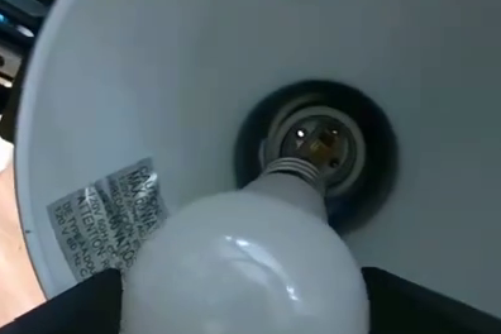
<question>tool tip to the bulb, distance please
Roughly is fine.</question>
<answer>That's about 2 centimetres.</answer>
